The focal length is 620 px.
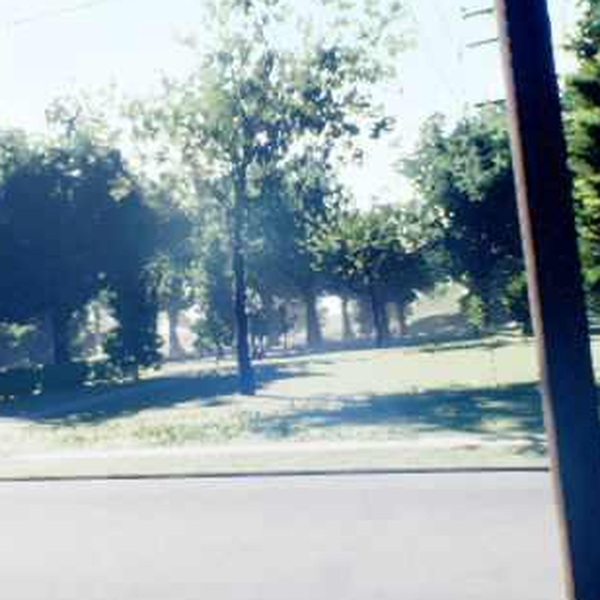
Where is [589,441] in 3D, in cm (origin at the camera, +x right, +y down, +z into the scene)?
(121, 60, 270)

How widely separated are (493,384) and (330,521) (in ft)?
63.5

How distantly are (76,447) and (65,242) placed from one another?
36178 millimetres

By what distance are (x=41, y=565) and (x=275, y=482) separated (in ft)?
18.2

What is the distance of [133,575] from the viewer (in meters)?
9.00

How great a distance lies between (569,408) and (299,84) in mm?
31965

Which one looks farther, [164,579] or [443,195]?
[443,195]

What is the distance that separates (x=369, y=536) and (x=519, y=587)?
8.96 feet

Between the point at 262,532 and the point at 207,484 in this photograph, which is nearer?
the point at 262,532

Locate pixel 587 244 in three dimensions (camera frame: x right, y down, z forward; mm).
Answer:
(20971, -4046, 47286)

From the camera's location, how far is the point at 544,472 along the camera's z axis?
42.1ft

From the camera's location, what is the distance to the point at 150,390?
145ft

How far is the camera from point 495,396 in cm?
2454

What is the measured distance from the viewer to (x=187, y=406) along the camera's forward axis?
31.5 metres

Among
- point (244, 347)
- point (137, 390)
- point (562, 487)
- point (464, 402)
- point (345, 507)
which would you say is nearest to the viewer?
point (562, 487)

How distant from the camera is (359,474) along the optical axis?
46.1 ft

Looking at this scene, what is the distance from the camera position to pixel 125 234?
6201 cm

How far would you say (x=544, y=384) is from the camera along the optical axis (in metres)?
2.77

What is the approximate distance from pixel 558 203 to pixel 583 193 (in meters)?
48.9

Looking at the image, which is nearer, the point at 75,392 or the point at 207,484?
the point at 207,484

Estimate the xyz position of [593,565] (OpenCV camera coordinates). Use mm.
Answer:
(1217, 1115, 2686)

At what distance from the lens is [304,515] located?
443 inches

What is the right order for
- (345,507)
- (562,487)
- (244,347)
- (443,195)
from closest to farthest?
(562,487)
(345,507)
(244,347)
(443,195)
